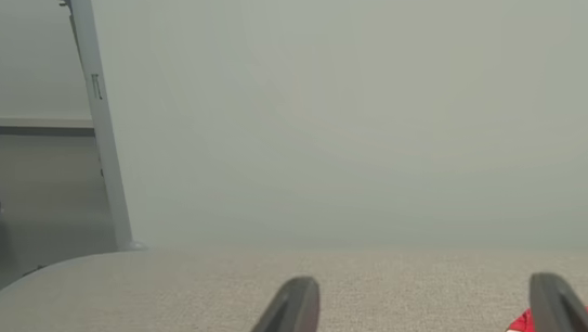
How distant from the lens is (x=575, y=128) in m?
0.755

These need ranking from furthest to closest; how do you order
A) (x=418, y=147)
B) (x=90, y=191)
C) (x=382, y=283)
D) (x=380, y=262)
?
(x=90, y=191), (x=418, y=147), (x=380, y=262), (x=382, y=283)

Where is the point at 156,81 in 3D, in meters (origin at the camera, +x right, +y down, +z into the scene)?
(-0.191, -0.117, 0.872)

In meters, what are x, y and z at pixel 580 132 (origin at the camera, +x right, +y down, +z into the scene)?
(0.431, -0.059, 0.754)

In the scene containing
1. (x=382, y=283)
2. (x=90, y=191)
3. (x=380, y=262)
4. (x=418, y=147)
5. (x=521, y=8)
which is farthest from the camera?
(x=90, y=191)

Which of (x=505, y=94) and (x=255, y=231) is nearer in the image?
(x=505, y=94)

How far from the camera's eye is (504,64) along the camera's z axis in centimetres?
75.6

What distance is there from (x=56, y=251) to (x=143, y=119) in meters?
0.998

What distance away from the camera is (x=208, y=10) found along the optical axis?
0.827 m

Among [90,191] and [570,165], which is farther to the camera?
[90,191]

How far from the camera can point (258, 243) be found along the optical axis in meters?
0.910

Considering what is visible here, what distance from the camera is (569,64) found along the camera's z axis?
736 millimetres

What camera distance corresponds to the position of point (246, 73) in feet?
2.756

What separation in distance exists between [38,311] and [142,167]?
44.7cm

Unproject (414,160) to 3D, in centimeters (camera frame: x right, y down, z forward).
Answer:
(18.3, -1.2, 82.0)

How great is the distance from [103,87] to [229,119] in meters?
0.184

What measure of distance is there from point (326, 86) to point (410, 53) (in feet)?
0.433

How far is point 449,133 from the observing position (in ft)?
2.615

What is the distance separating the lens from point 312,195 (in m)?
0.869

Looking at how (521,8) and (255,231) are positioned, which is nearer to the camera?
(521,8)

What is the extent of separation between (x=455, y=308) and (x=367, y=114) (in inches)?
18.19

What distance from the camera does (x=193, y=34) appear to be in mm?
841

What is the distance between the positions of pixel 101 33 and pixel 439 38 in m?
0.478
